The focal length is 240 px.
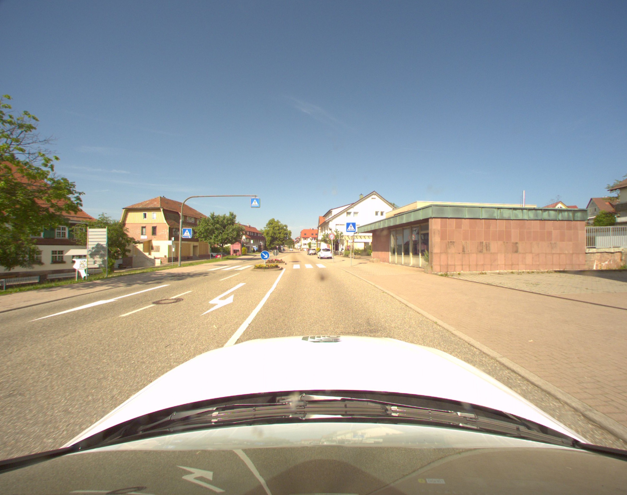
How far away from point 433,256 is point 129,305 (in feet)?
40.7

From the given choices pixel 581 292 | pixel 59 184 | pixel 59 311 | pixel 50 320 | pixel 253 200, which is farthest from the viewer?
pixel 253 200

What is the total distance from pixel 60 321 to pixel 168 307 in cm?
200

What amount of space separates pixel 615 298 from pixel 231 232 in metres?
30.0

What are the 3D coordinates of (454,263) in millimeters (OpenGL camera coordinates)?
(7256, -802, -11975)

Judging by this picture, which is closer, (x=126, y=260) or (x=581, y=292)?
(x=581, y=292)

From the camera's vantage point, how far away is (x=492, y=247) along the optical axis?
12190mm

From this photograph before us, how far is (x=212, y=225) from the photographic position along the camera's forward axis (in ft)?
95.8

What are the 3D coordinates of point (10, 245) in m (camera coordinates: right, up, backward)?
(-33.21, 0.22, -26.52)

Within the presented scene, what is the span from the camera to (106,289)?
370 inches

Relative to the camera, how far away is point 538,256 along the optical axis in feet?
40.7

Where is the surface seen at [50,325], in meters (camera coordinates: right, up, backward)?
(-5.44, -1.59, -4.99)

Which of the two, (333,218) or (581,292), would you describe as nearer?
(581,292)

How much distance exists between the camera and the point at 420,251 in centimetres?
1514

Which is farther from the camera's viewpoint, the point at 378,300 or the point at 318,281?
the point at 318,281

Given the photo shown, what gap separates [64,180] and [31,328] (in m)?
8.31

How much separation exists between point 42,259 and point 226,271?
3639 centimetres

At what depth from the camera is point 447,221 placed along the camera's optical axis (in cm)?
1193

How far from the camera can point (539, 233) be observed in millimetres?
12460

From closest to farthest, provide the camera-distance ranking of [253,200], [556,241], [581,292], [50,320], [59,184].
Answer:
[50,320] → [581,292] → [59,184] → [556,241] → [253,200]

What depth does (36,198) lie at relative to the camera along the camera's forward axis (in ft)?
27.8

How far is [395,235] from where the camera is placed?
18604mm

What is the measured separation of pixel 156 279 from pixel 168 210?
43.0 m
